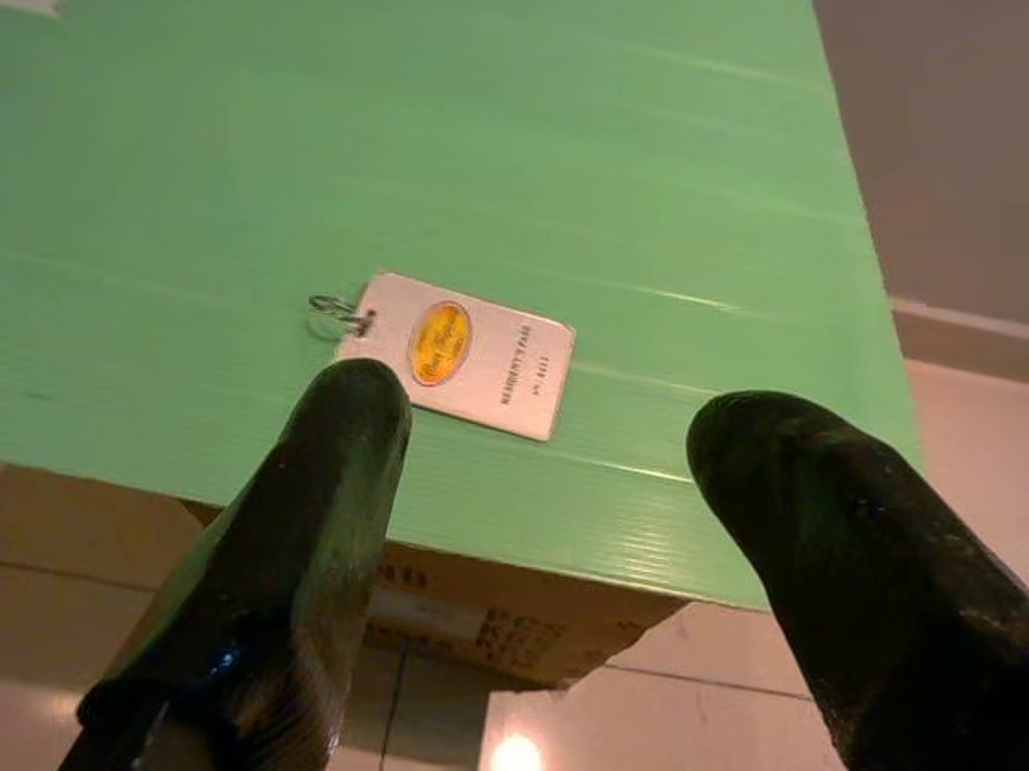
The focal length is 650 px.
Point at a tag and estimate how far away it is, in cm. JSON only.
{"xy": [459, 350], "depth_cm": 21.6}
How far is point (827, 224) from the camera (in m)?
0.278
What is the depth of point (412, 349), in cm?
21.4
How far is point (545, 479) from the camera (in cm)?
19.7
